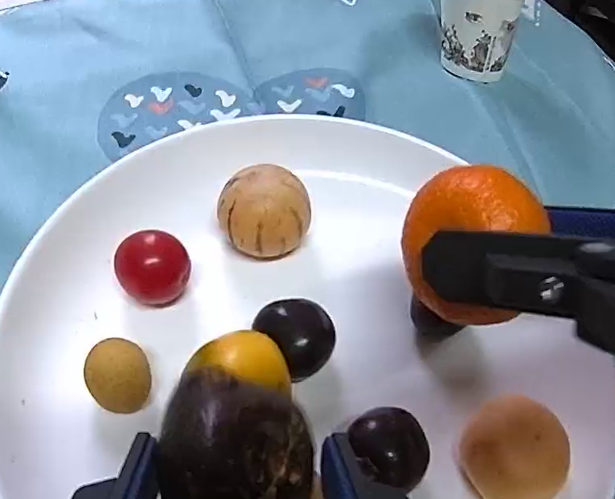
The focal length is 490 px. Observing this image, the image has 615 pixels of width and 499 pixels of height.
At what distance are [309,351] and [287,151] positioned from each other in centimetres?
10.8

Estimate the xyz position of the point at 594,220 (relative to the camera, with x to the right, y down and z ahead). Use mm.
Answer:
(86, -11, 128)

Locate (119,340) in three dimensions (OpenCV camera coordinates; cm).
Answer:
(-6.7, 3.2, 16.4)

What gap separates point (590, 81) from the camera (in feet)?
1.285

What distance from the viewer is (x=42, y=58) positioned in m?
0.302

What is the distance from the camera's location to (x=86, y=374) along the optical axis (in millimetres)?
157

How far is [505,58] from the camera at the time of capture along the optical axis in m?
0.347

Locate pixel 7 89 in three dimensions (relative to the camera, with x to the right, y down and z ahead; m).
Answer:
(-0.197, -0.117, 0.276)

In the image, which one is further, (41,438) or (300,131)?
(300,131)

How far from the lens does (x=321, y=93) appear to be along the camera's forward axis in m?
0.309

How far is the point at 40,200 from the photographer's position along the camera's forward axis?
8.84 inches

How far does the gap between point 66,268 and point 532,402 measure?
19.1 centimetres

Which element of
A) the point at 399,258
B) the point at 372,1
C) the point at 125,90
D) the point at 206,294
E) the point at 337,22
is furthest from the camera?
the point at 372,1

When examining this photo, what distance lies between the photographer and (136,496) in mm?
87

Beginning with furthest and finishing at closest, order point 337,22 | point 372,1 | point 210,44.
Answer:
point 372,1, point 337,22, point 210,44

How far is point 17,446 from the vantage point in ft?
0.444

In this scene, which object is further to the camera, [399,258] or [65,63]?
[65,63]

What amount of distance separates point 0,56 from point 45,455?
1.008 ft

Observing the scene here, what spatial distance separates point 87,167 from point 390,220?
16.1 centimetres

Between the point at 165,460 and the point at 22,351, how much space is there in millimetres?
94

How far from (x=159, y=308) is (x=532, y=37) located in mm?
449

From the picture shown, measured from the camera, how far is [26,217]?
0.217 m

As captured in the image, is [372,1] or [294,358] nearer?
[294,358]
